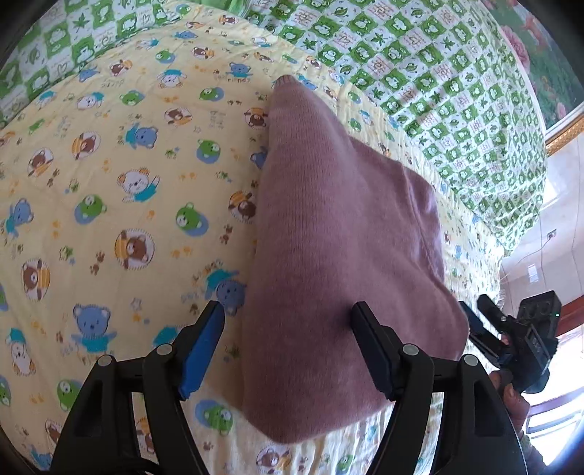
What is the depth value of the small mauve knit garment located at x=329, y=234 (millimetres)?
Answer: 135 millimeters.
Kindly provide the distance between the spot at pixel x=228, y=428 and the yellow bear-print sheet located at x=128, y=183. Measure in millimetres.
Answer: 202 millimeters.
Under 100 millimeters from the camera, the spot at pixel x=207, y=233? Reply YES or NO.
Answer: NO.
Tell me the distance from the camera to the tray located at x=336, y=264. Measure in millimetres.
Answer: I can't find the tray in this picture.
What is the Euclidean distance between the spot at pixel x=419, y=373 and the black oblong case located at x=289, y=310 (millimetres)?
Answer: I can't answer that: there isn't a black oblong case in the photo.
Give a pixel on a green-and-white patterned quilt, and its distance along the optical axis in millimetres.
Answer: x=438, y=91, 289 millimeters
